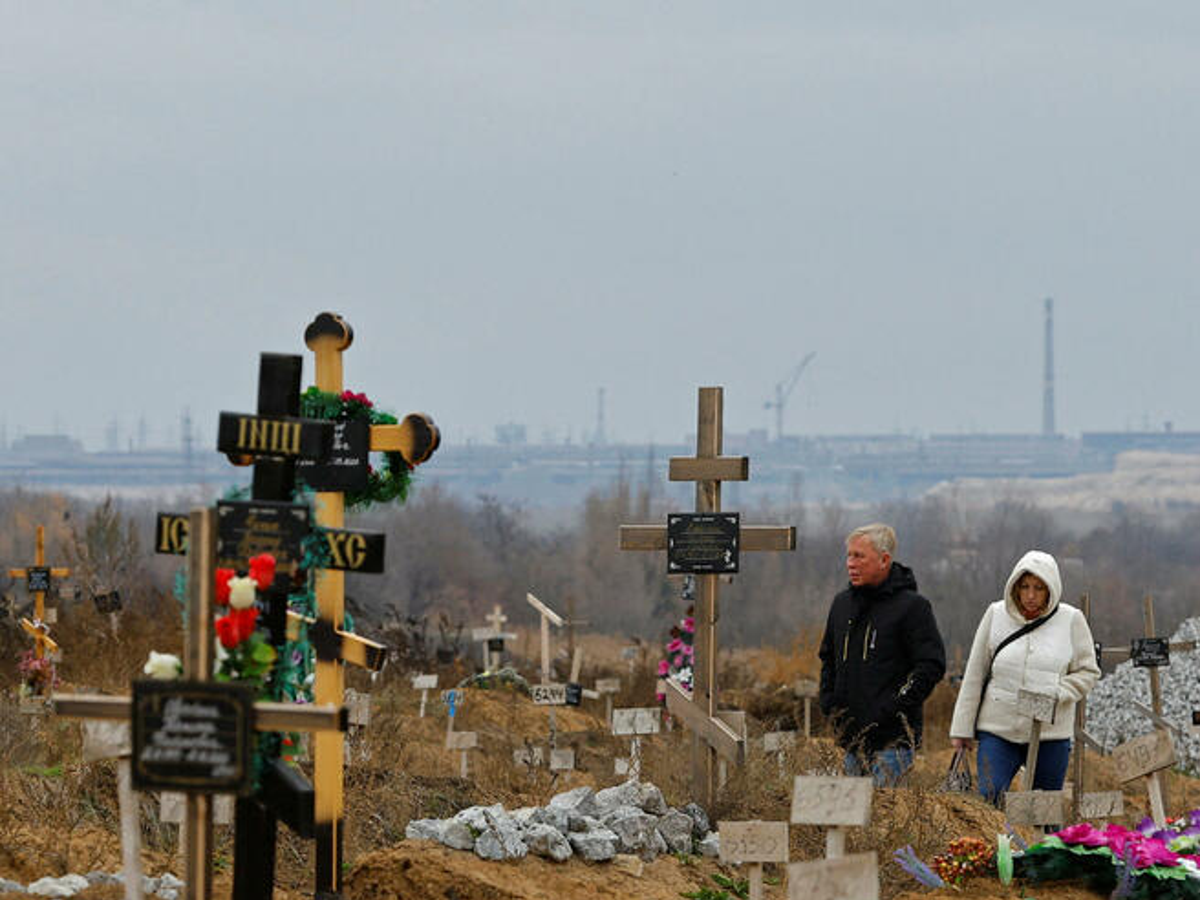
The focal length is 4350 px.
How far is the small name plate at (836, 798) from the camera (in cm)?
1190.6
